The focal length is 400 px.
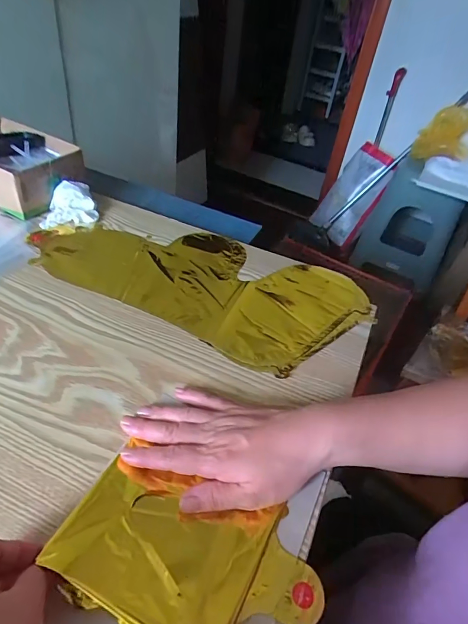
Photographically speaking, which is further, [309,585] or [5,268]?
[5,268]

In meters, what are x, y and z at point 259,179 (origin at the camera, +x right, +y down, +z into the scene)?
(0.177, -0.914, 2.776)

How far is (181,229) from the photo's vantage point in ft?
2.02

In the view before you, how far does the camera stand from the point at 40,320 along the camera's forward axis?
446mm

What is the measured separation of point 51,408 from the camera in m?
0.37

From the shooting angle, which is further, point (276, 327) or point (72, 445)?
point (276, 327)

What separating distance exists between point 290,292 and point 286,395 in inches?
6.50

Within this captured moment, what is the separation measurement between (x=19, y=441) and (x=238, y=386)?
0.20m

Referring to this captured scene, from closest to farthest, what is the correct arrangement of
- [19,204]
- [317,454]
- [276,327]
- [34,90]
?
1. [317,454]
2. [276,327]
3. [19,204]
4. [34,90]

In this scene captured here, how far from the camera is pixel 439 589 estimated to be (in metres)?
0.23

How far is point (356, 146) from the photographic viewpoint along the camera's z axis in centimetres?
239.8

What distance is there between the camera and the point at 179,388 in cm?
38.6

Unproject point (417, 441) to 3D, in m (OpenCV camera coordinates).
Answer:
(0.149, 0.105, 0.326)

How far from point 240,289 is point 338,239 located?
173.7cm

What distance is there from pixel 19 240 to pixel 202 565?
0.47 meters

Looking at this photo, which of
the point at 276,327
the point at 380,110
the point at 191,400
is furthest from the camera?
the point at 380,110

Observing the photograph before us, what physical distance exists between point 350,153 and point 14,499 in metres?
2.51

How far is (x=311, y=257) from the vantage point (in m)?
1.08

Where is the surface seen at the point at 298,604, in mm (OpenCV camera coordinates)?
(44, 199, 275)

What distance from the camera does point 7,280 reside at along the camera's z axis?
48.9 centimetres

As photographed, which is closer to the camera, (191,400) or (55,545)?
(55,545)

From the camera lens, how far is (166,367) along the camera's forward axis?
0.42m
